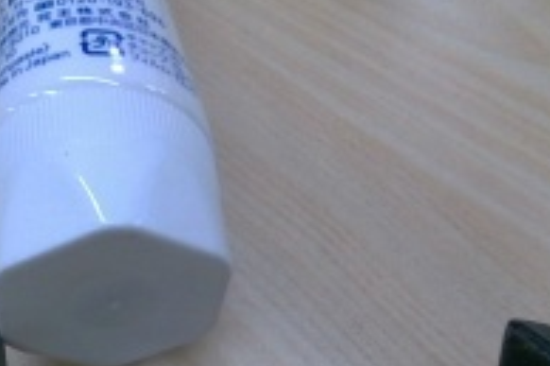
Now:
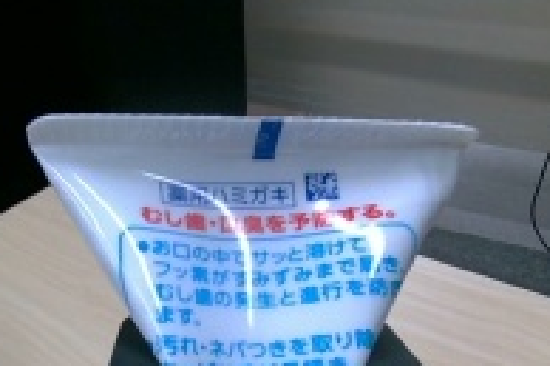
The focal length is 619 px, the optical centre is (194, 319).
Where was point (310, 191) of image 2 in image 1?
out of view
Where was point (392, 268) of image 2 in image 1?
moved
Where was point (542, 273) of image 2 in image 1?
out of view
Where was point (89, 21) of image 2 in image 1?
out of view
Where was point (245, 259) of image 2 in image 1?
out of view
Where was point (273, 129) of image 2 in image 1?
moved
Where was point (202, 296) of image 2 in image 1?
out of view
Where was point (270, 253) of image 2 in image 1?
out of view
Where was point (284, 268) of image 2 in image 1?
out of view
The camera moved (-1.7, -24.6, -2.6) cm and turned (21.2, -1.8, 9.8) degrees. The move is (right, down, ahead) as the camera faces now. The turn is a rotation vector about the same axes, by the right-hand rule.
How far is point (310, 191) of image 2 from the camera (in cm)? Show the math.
In image 1: out of view, so can't triangulate
Estimated depth: about 8.2 cm
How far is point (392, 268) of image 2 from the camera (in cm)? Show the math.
In image 1: it moved, so can't triangulate
Estimated depth: about 8.4 cm
